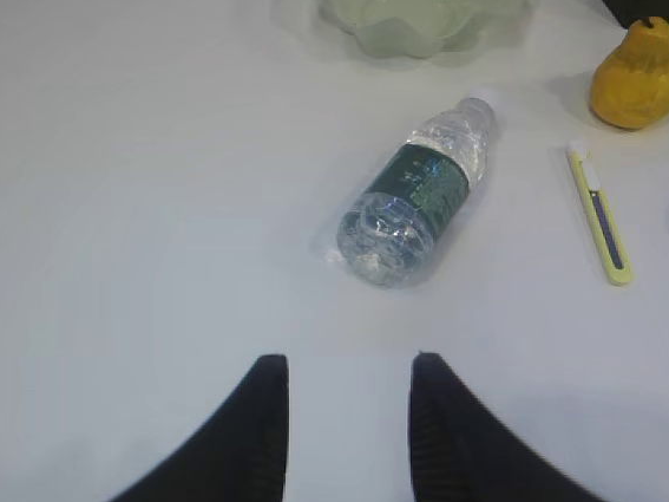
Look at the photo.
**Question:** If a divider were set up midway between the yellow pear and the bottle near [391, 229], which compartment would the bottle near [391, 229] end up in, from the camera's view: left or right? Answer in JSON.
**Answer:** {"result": "left"}

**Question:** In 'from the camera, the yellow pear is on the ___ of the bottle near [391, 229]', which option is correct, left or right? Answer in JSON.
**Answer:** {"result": "right"}

